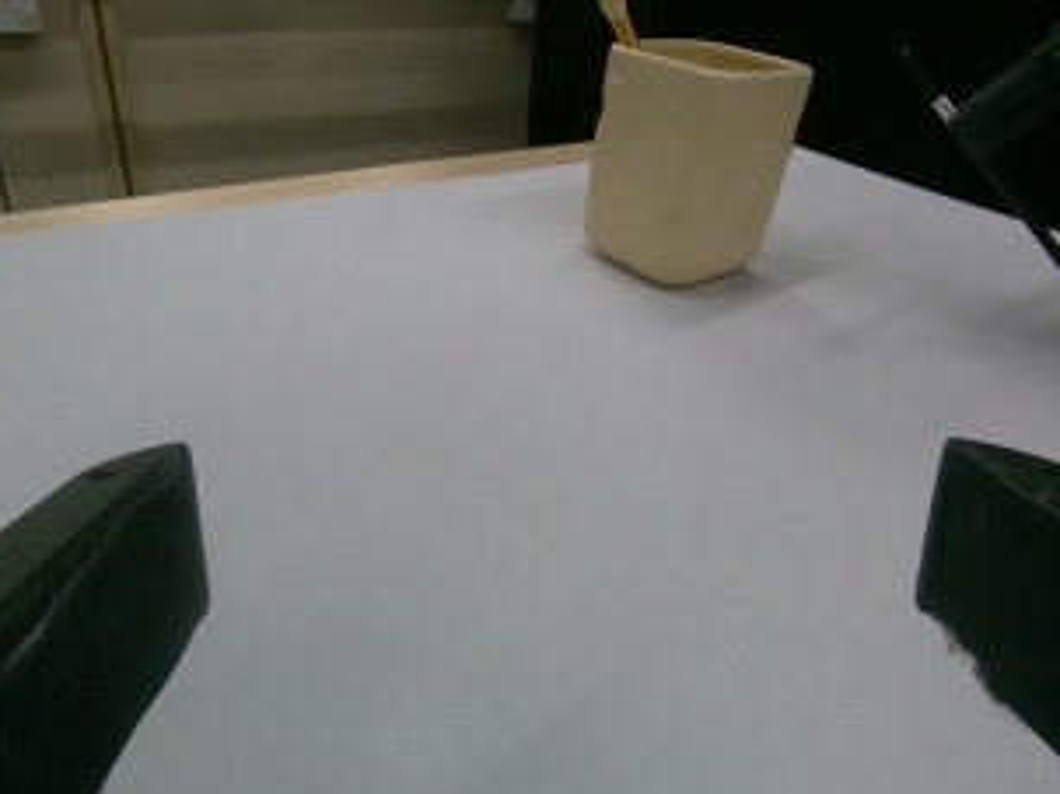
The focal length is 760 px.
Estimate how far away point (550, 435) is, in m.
0.29
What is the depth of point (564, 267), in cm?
42.2
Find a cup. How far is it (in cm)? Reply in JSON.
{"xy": [704, 99], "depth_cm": 34.9}
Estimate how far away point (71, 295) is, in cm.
34.7
